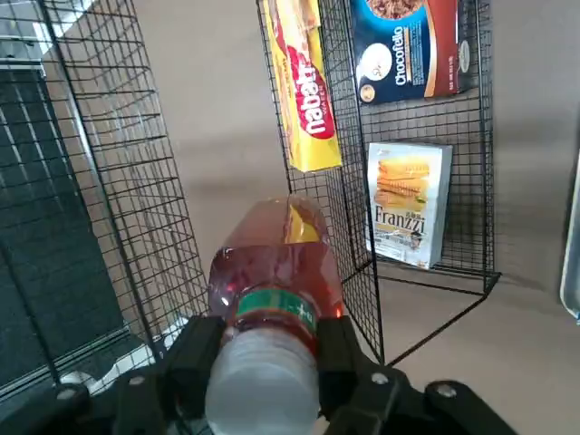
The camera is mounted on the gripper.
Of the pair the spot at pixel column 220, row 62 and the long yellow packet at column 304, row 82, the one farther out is the spot at pixel column 220, row 62.
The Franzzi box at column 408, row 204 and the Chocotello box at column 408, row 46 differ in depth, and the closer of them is the Chocotello box.
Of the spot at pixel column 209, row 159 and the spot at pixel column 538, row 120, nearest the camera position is the spot at pixel column 538, row 120.
